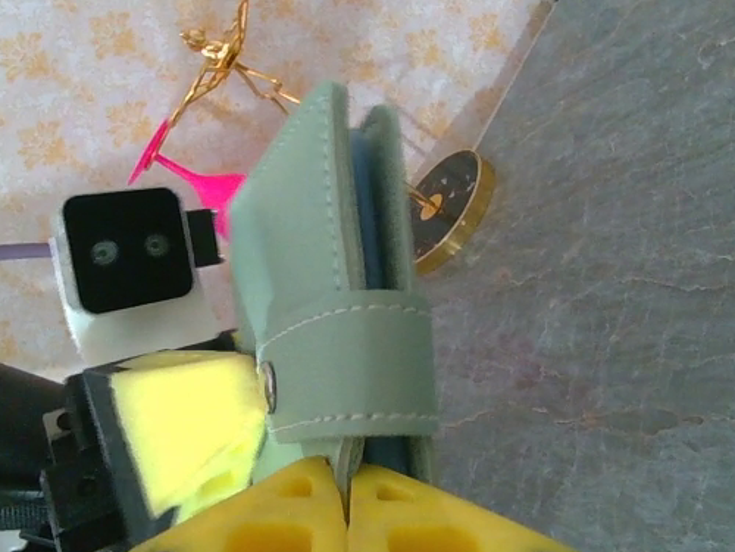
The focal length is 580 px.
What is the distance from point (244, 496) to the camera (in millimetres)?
78

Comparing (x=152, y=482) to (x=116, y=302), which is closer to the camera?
(x=152, y=482)

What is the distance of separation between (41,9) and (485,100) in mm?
543

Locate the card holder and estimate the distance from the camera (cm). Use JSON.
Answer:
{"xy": [318, 258], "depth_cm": 9.6}

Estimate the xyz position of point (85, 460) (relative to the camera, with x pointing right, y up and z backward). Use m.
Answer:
(-0.087, -0.057, -0.174)

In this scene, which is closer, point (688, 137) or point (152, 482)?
point (152, 482)

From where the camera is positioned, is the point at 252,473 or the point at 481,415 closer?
the point at 252,473

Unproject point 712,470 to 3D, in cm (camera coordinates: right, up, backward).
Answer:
(17.1, -9.6, -28.7)

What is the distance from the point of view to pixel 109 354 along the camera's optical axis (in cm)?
20.0

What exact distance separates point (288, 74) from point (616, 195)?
16.48 inches

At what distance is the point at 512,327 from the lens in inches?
18.42

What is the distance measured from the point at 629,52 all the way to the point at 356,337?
54.5 cm

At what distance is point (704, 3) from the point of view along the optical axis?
1.550ft

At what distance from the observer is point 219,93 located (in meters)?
0.663

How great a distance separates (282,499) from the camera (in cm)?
7.7

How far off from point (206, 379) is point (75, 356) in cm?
57.7

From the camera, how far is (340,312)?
8.7 centimetres

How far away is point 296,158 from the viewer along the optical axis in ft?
0.338
